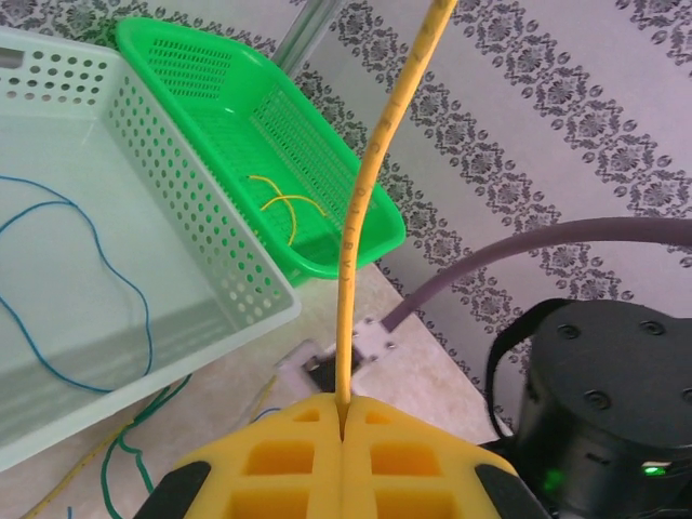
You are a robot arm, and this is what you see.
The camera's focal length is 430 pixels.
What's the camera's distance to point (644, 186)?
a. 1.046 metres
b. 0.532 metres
b.
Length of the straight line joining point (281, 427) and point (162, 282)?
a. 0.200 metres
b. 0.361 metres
b.
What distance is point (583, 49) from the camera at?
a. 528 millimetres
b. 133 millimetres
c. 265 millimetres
a.
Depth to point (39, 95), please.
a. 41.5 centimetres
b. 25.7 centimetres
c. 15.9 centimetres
a.
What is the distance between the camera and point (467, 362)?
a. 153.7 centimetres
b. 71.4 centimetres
b.
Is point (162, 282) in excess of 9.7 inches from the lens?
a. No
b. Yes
b.
